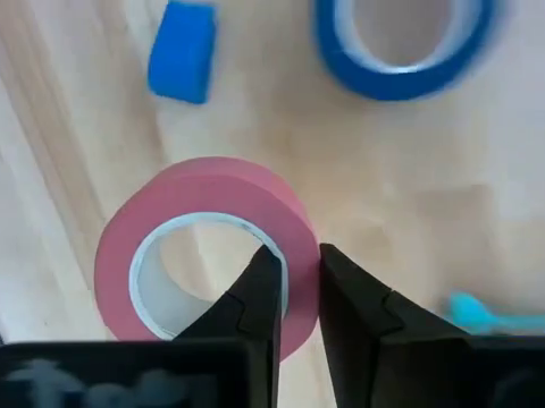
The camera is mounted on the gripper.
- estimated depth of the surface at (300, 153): 17.2 cm
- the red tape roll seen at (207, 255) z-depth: 19.9 cm
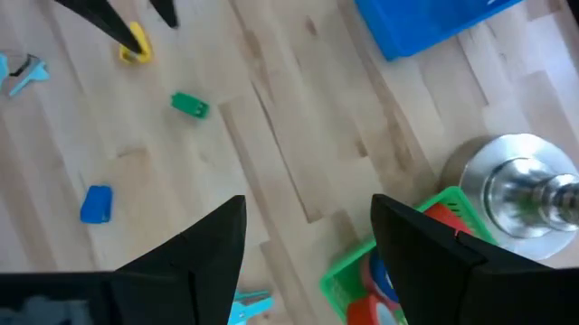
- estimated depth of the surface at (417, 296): 7.7 cm
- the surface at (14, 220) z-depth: 31.4 cm
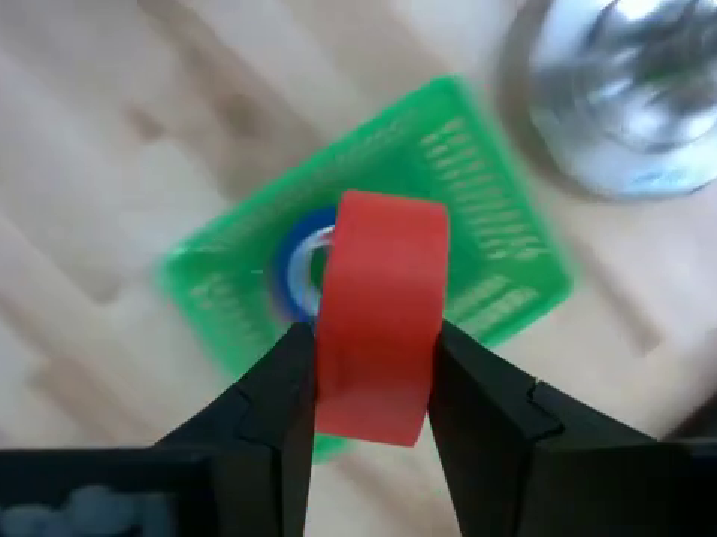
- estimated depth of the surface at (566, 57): 24.5 cm
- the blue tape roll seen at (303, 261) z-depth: 21.3 cm
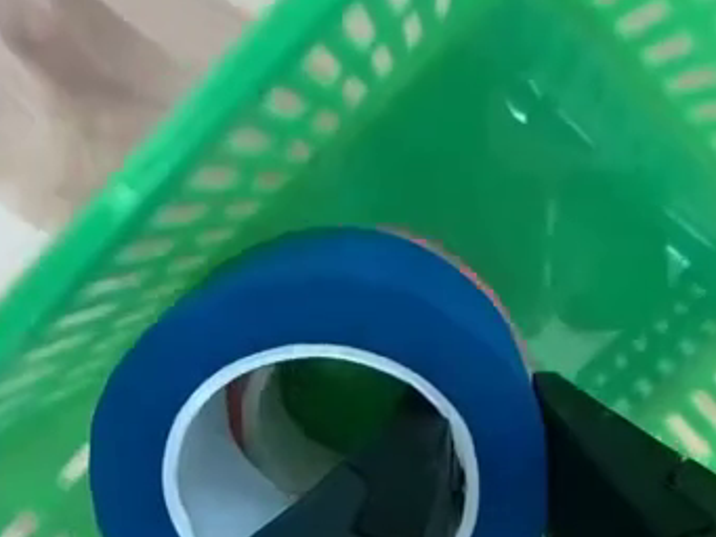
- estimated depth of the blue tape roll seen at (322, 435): 13.5 cm
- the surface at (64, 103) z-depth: 14.3 cm
